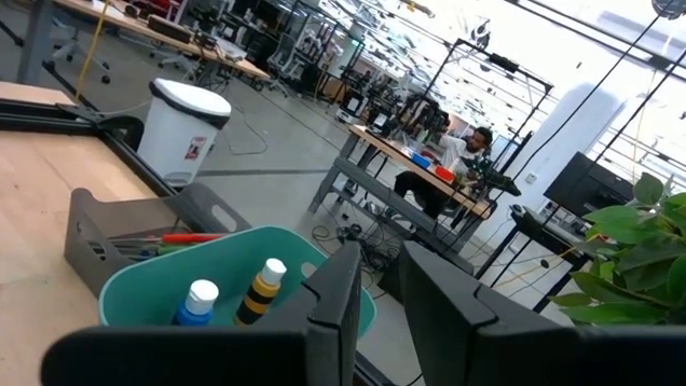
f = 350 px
(1) In terms of distance to the camera, which is greater: the spot at pixel column 8, row 88 or the spot at pixel column 43, row 19? Return JSON.
Solution: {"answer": "spot at pixel column 43, row 19"}
(2) Find the real distance, not the image one, between the spot at pixel column 235, row 325 and the spot at pixel column 326, row 198. Measure in metres. Return JSON.
Solution: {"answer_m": 2.95}
(3) Which one is closer to the lens, the spot at pixel column 618, row 267 or the spot at pixel column 326, row 198, in this image? Return JSON.
Solution: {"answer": "spot at pixel column 618, row 267"}
(4) does the spot at pixel column 235, row 325 sit closer to the lens than the spot at pixel column 162, row 168 does
Return JSON.
Solution: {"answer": true}
